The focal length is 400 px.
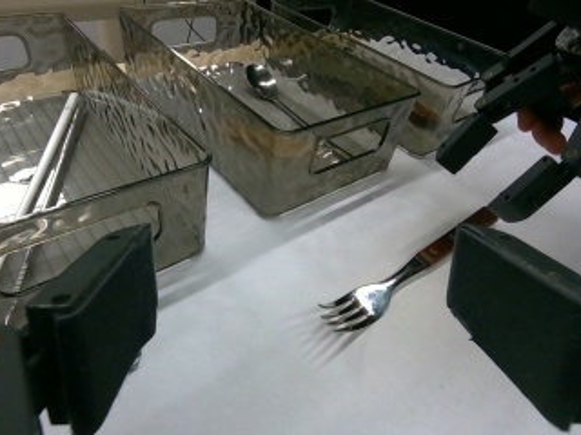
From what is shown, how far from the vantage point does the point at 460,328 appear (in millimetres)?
252

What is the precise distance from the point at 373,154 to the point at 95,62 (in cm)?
24.0

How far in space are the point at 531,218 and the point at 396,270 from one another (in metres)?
0.160

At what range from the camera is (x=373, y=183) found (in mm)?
354

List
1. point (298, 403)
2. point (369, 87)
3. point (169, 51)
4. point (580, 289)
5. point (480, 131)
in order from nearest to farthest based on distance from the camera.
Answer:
point (580, 289), point (298, 403), point (480, 131), point (169, 51), point (369, 87)

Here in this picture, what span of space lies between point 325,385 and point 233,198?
158 mm

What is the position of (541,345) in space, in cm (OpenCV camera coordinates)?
(4.6, 2.3, 7.4)

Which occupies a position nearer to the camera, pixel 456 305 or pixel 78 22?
pixel 456 305

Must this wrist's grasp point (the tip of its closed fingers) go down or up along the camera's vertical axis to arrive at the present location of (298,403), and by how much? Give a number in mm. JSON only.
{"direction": "down", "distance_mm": 87}

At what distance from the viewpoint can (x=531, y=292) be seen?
76 millimetres

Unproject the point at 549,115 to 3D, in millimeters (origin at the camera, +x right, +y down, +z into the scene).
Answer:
(175, -70, 274)

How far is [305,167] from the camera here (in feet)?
0.932

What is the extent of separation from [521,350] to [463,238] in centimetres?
2.6

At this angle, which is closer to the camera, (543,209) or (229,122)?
(229,122)

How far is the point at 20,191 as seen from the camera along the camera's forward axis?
274 mm

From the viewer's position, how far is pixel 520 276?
7.8 cm

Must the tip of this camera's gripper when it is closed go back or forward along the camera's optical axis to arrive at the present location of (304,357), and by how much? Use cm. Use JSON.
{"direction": "forward", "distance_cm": 10.6}

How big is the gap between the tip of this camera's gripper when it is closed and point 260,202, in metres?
0.182

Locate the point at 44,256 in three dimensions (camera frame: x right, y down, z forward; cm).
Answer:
(-15.3, 2.4, 23.6)

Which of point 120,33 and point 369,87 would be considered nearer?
point 369,87

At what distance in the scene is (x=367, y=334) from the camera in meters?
0.238

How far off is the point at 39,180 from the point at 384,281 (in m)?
0.257

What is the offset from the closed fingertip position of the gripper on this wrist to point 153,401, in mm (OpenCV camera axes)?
(-71, 83, 75)

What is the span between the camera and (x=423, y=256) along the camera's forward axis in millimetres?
289

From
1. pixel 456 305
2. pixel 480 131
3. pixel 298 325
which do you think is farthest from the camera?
pixel 480 131

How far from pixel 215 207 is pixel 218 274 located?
0.065m

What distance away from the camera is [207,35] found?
1.502 ft
